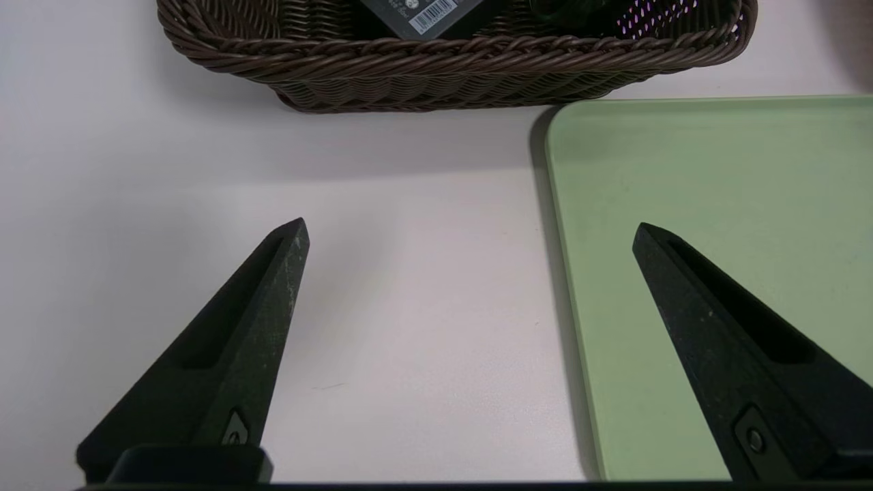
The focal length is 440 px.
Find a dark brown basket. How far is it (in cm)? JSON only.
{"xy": [451, 65], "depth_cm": 20.4}
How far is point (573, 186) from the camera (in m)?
0.302
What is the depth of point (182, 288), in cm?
25.7
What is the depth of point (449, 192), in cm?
29.3
